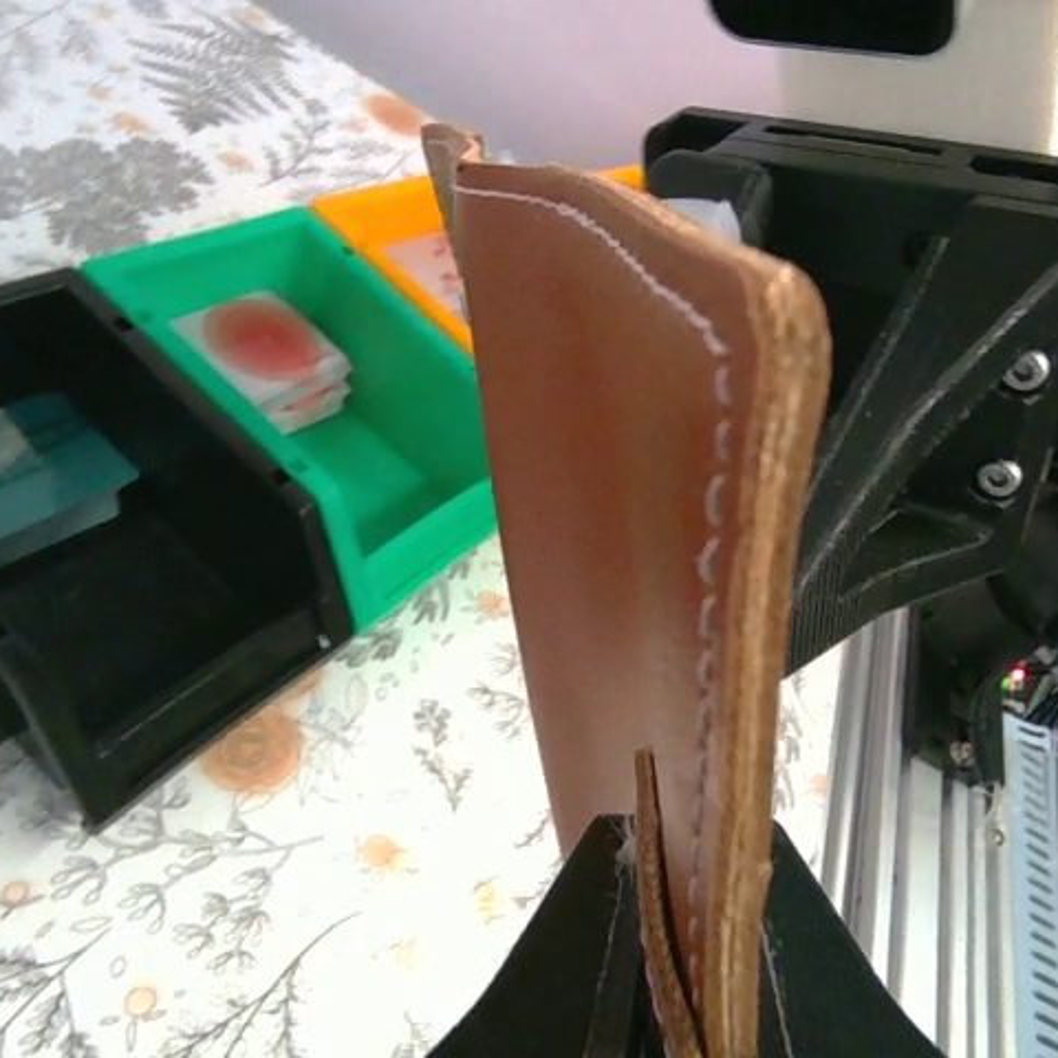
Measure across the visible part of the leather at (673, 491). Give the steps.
Physical size ≈ 5.9 cm
Edge pixels: (623, 189), (757, 995)
Size in pixels = √((757 − 623)² + (995 − 189)²) = 817 px
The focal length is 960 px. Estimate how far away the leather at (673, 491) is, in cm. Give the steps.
Depth = focal length × physical size / size in pixels = 960 × 5.9 / 817 = 6.9 cm
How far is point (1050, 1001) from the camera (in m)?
0.50
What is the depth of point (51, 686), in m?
0.29
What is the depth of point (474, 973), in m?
0.37
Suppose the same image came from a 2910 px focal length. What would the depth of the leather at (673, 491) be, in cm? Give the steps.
Depth = focal length × physical size / size in pixels = 2910 × 5.9 / 817 = 21.0 cm
